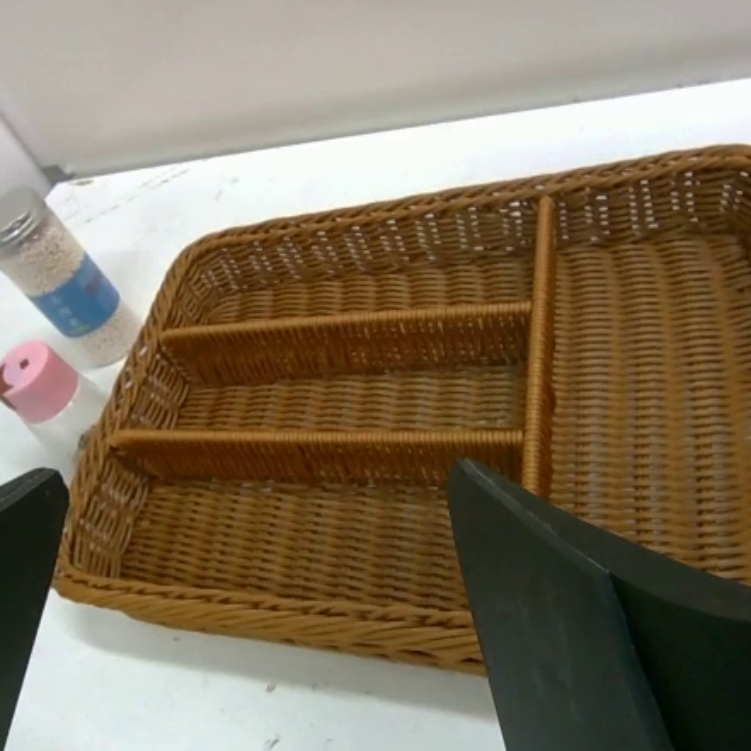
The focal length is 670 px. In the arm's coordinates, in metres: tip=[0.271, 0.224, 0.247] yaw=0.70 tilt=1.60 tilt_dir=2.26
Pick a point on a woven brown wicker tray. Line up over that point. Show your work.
Woven brown wicker tray: at (321, 360)
Spot straight below the gripper: (469, 739)
Offset right in the image: about -0.047 m
Offset up in the image: about 0.229 m
Image right, in the arm's axes = (cos(yaw), sin(yaw)) = (cos(0.70), sin(0.70)) = (0.765, 0.644)
Image up, in the arm's axes = (-sin(yaw), cos(yaw)) = (-0.644, 0.765)
Move = offset right * image right + offset up * image up = -0.047 * (0.765, 0.644) + 0.229 * (-0.644, 0.765) = (-0.183, 0.145) m
Target = tip + move = (0.271, 0.224) + (-0.183, 0.145) = (0.088, 0.369) m
Length of the move = sqrt((-0.183)^2 + 0.145^2) = 0.233 m
Lined up before the move (within 0.02 m)? 0.233 >= 0.02, so no
